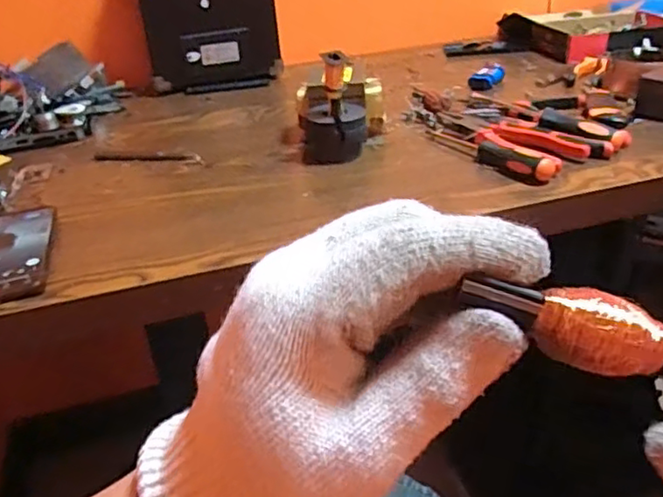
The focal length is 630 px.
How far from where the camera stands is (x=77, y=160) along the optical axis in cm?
77.7

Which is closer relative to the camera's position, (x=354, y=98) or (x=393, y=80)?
(x=354, y=98)

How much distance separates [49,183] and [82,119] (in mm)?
226

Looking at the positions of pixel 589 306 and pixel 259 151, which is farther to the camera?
pixel 259 151

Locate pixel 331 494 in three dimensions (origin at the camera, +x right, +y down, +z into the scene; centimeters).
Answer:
(0.0, 7.5, 19.3)

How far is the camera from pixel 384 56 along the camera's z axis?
42.97 inches

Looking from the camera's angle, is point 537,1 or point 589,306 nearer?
point 589,306

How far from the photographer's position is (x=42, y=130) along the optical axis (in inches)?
34.16

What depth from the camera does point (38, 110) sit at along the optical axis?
87.3cm

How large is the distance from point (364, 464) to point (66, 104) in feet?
2.808

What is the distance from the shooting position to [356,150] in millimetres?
704

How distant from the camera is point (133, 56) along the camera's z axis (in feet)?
3.384

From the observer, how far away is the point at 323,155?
2.307ft

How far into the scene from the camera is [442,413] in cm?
19.2

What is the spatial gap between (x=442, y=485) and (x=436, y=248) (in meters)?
1.145

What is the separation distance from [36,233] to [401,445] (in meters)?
0.502

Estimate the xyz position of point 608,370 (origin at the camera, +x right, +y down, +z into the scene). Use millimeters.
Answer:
(81, 36, 186)

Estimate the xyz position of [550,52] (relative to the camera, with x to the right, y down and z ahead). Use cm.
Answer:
(36.1, -32.2, 104.1)

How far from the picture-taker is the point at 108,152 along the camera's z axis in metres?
0.792

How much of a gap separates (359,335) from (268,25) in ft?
2.943

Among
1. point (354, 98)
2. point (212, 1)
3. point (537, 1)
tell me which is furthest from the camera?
point (537, 1)

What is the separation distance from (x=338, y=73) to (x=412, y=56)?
457 mm

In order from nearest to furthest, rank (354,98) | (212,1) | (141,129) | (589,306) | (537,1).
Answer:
1. (589,306)
2. (354,98)
3. (141,129)
4. (212,1)
5. (537,1)
